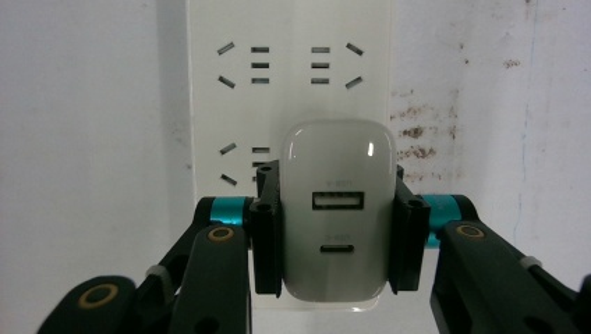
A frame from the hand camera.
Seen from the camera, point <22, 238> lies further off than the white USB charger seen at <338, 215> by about 83 millimeters.
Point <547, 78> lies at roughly 156 millimeters from the camera.
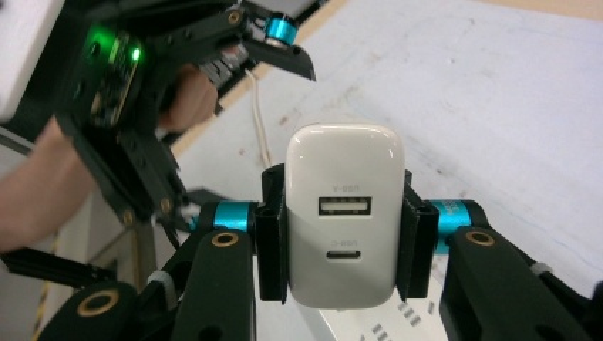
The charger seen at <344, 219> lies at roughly 84 millimeters from the camera.
